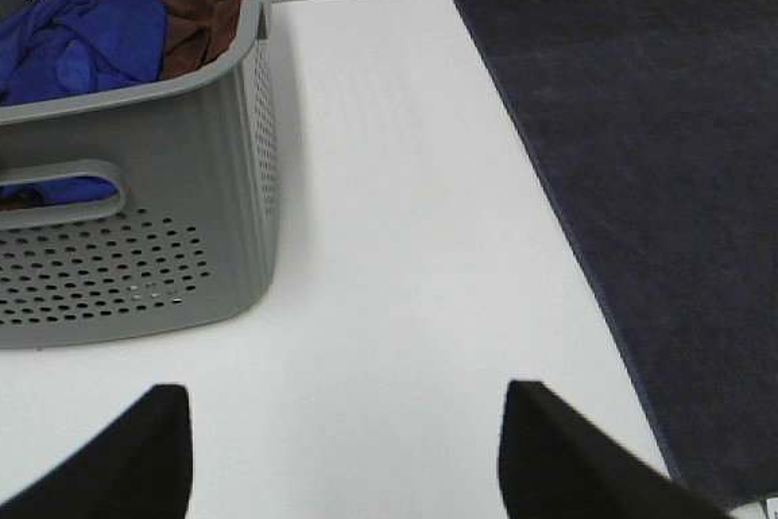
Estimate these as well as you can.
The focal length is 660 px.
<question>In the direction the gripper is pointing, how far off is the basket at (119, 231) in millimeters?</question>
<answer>223</answer>
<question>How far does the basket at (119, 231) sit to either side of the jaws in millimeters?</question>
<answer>left: 112</answer>
